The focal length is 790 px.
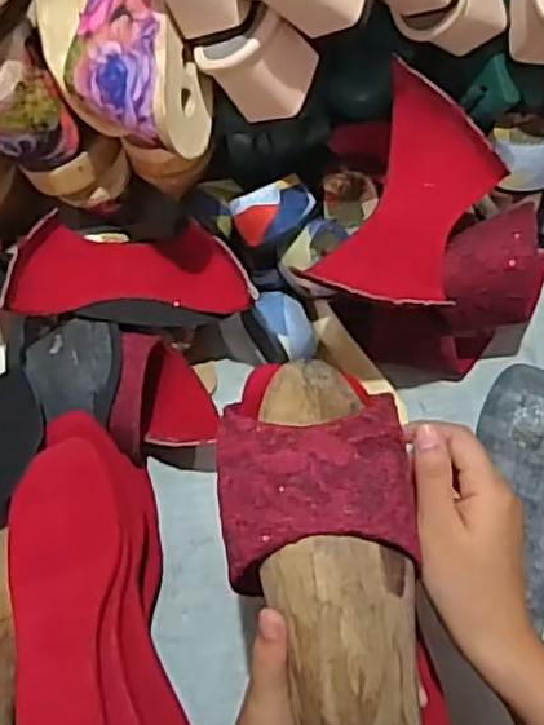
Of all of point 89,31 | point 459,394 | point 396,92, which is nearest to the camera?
point 89,31

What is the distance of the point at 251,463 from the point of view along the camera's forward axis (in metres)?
0.39

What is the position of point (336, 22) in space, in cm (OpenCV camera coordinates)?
(3.6, -19.0, 42.5)

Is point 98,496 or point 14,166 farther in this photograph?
point 14,166

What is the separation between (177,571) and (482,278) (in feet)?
0.96

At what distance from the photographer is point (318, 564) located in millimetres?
369

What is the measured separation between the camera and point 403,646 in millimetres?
386

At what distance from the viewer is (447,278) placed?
0.52 m

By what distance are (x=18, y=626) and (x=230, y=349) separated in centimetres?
24.1

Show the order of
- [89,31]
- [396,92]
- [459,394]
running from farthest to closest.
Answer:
[459,394] → [396,92] → [89,31]

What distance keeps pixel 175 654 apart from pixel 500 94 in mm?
444

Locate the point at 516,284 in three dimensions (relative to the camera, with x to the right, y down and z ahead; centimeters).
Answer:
(16.7, -5.3, 53.2)

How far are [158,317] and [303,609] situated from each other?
0.28 m

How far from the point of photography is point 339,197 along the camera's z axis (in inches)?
22.78

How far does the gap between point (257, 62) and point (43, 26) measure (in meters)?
0.17

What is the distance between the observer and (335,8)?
41.6 cm

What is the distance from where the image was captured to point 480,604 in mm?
389

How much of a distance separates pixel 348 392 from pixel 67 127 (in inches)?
10.99

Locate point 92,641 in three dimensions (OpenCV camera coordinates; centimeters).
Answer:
(-10.7, 16.6, 49.0)

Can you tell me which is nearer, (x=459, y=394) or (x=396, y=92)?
(x=396, y=92)

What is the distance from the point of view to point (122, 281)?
57.3cm

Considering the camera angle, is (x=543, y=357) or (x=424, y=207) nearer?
(x=424, y=207)

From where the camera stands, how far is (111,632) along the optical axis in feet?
1.63
